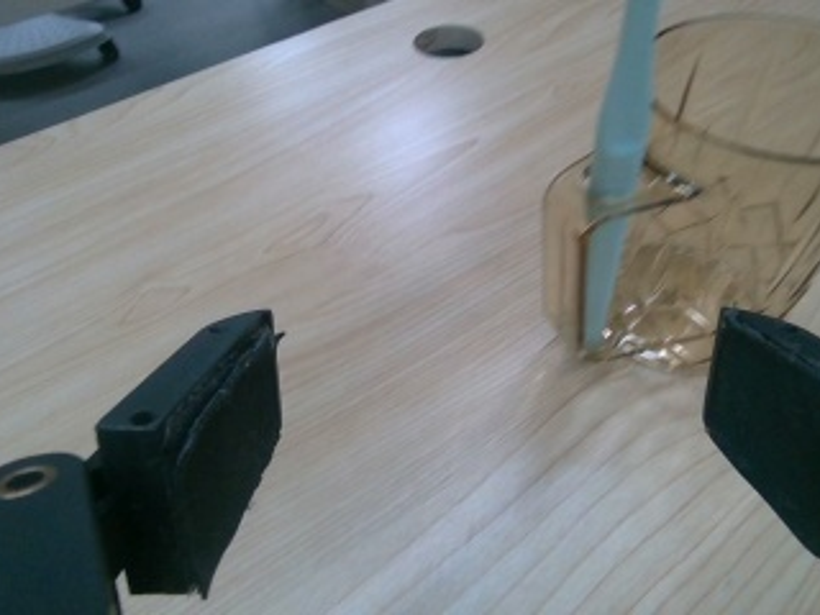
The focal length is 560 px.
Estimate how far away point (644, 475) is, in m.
0.181
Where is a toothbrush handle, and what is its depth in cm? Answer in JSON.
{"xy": [618, 165], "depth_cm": 13.7}
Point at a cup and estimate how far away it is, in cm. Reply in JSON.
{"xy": [775, 180], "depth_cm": 13.5}
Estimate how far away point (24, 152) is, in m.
0.326
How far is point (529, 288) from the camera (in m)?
0.237
